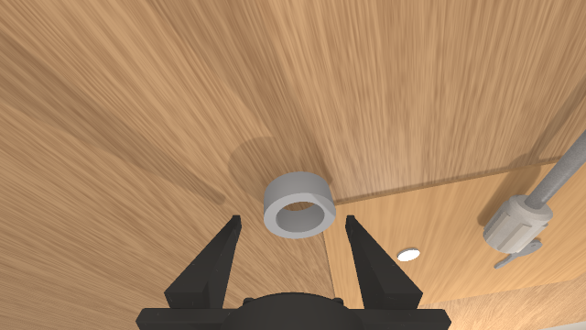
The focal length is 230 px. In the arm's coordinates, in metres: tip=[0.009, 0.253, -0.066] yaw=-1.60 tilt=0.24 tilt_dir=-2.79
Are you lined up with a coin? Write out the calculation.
Coin: at (407, 254)
Where the gripper would land: (291, 207)
Error right in the picture ≈ 0.114 m
Error up in the picture ≈ -0.079 m
Picture right, in the arm's axes = (cos(yaw), sin(yaw)) = (cos(-1.60), sin(-1.60)) = (-0.029, -1.000)
Picture up, in the arm's axes = (-sin(yaw), cos(yaw)) = (1.000, -0.029)
Move = error right · picture right + error up · picture up = 0.114 · (-0.029, -1.000) + (-0.079) · (1.000, -0.029) = (-0.082, -0.112) m
Target = tip + move = (0.009, 0.253) + (-0.082, -0.112) = (-0.073, 0.141) m
Distance to move = √((-0.082)² + (-0.112)²) = 0.139 m
Lined up (within 0.02 m)? 0.139 ≥ 0.02, so no
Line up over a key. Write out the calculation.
Key: at (526, 250)
Where the gripper would land: (291, 207)
Error right in the picture ≈ 0.248 m
Error up in the picture ≈ -0.091 m
Picture right, in the arm's axes = (cos(yaw), sin(yaw)) = (cos(-1.60), sin(-1.60)) = (-0.029, -1.000)
Picture up, in the arm's axes = (-sin(yaw), cos(yaw)) = (1.000, -0.029)
Move = error right · picture right + error up · picture up = 0.248 · (-0.029, -1.000) + (-0.091) · (1.000, -0.029) = (-0.098, -0.245) m
Target = tip + move = (0.009, 0.253) + (-0.098, -0.245) = (-0.089, 0.008) m
Distance to move = √((-0.098)² + (-0.245)²) = 0.264 m
Lined up already (within 0.02 m)? 0.264 ≥ 0.02, so no
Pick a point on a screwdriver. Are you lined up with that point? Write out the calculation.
Screwdriver: at (532, 209)
Where the gripper would land: (291, 207)
Error right in the picture ≈ 0.172 m
Error up in the picture ≈ 0.002 m
Picture right, in the arm's axes = (cos(yaw), sin(yaw)) = (cos(-1.60), sin(-1.60)) = (-0.029, -1.000)
Picture up, in the arm's axes = (-sin(yaw), cos(yaw)) = (1.000, -0.029)
Move = error right · picture right + error up · picture up = 0.172 · (-0.029, -1.000) + 0.002 · (1.000, -0.029) = (-0.003, -0.172) m
Target = tip + move = (0.009, 0.253) + (-0.003, -0.172) = (0.006, 0.081) m
Distance to move = √((-0.003)² + (-0.172)²) = 0.172 m
Lined up (within 0.02 m)? 0.172 ≥ 0.02, so no
